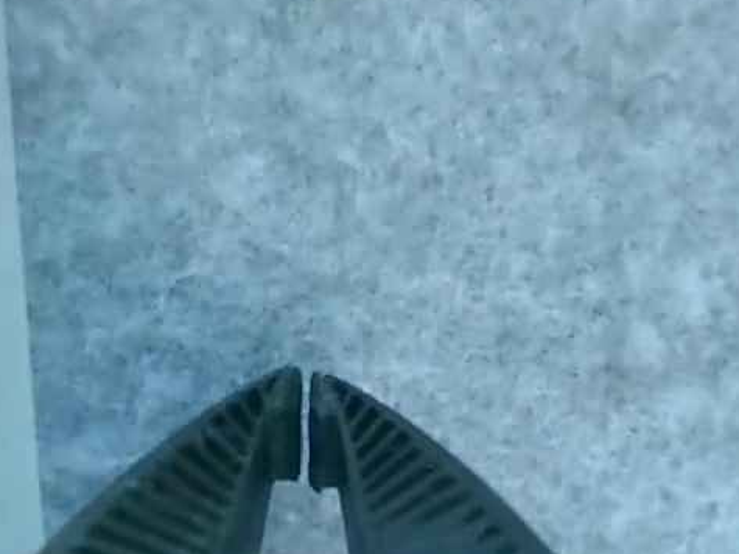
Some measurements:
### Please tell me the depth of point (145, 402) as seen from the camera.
14.6 centimetres

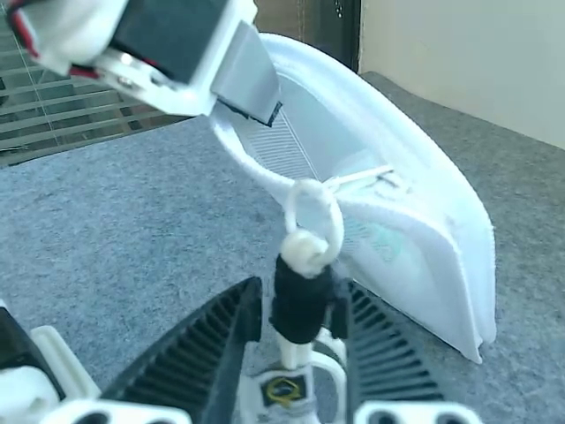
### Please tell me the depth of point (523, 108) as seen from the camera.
53.0 centimetres

